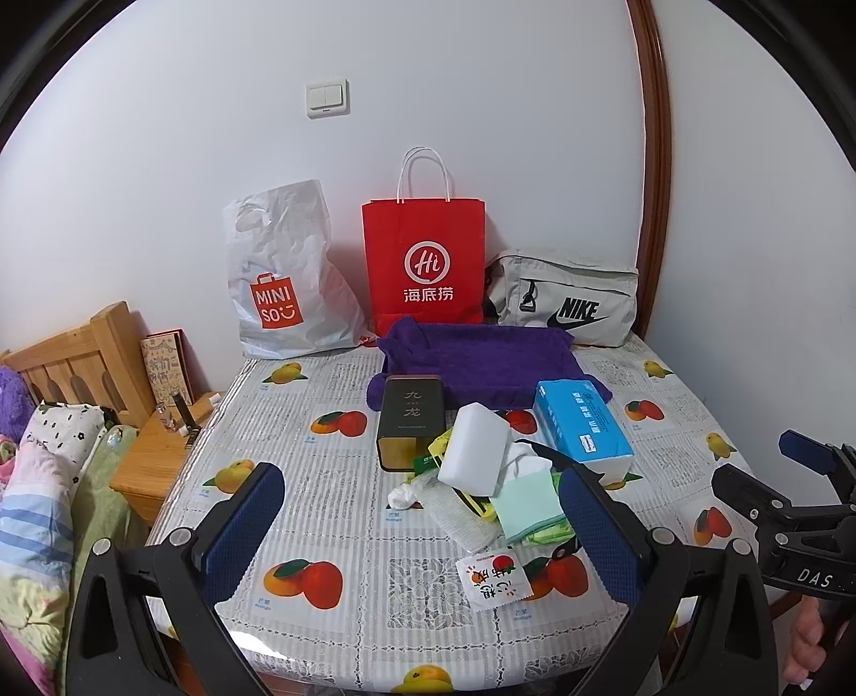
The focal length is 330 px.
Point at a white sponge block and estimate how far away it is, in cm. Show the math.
Position in the image: (474, 458)
Edges: (463, 491), (489, 409)
Size in pixels = sqrt((489 - 463)**2 + (491 - 409)**2) = 86 px
Actual size ~ 8.4 cm
Depth = focal length * actual size / size in pixels = 330 * 8.4 / 86 = 32.2 cm
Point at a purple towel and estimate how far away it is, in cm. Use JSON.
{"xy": [491, 365], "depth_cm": 58.1}
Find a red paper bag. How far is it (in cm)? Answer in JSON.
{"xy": [423, 245], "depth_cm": 57.9}
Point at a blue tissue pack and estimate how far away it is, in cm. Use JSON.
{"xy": [578, 424], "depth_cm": 37.1}
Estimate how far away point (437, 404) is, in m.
0.403
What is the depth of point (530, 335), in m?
0.630
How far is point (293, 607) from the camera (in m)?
0.239
